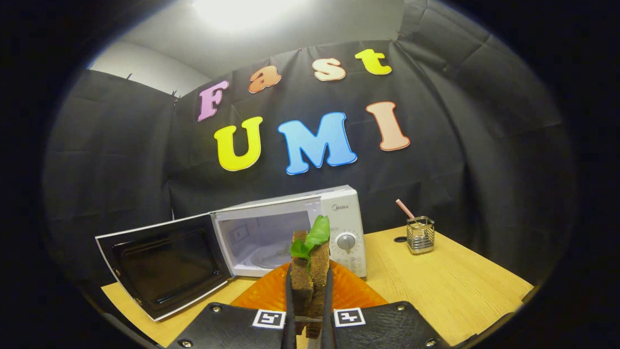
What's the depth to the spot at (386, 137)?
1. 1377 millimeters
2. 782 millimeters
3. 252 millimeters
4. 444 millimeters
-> 2
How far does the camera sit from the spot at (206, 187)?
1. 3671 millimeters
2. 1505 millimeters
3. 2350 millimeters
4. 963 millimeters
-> 4
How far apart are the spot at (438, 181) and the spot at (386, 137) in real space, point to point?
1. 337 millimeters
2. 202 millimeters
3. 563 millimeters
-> 1
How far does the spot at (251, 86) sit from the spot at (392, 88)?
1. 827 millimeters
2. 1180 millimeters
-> 1
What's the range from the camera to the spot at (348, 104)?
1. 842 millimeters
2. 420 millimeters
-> 1
